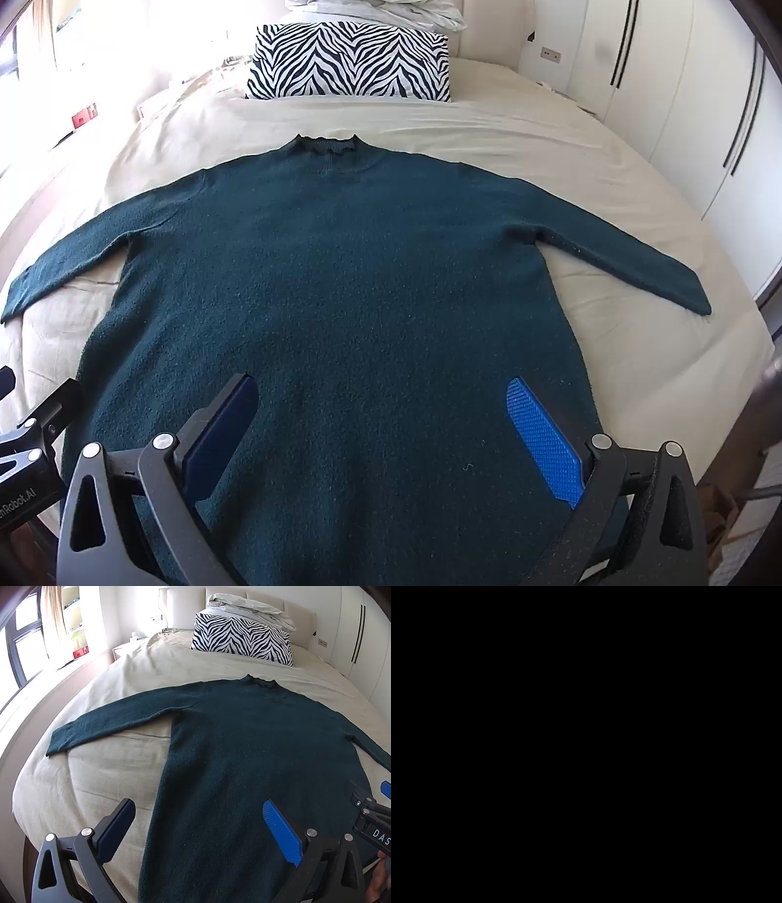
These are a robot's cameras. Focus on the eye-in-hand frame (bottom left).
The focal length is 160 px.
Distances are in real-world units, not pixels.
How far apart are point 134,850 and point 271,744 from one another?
0.941 ft

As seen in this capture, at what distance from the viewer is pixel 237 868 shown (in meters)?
0.139

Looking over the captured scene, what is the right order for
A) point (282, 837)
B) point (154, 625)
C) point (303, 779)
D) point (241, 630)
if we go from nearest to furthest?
1. point (282, 837)
2. point (303, 779)
3. point (241, 630)
4. point (154, 625)

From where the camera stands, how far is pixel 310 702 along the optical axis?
1.203ft

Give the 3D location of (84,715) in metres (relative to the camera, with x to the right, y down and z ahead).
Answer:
(-0.295, -0.082, 0.334)

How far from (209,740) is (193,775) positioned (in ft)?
0.248

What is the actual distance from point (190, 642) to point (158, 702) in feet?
2.441

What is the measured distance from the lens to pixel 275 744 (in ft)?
0.884

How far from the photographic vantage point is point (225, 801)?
0.200 metres

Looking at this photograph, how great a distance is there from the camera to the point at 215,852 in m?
0.155

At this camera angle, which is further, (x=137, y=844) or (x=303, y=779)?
(x=303, y=779)

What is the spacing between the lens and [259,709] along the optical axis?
1.110ft

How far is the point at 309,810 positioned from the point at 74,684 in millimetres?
1667

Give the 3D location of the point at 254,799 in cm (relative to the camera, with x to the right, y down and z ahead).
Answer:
(8.5, 7.7, 20.1)

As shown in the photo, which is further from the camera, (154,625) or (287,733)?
(154,625)

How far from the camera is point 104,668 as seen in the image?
1.391 metres

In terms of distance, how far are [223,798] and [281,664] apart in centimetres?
70.5

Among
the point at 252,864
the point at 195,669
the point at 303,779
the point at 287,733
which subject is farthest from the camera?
the point at 195,669

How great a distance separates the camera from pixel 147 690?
0.388 meters

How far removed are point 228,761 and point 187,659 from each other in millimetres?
516

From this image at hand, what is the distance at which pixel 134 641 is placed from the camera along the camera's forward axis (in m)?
1.552

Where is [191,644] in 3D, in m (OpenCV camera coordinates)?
(-0.028, -0.609, 0.805)

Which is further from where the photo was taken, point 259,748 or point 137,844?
point 259,748
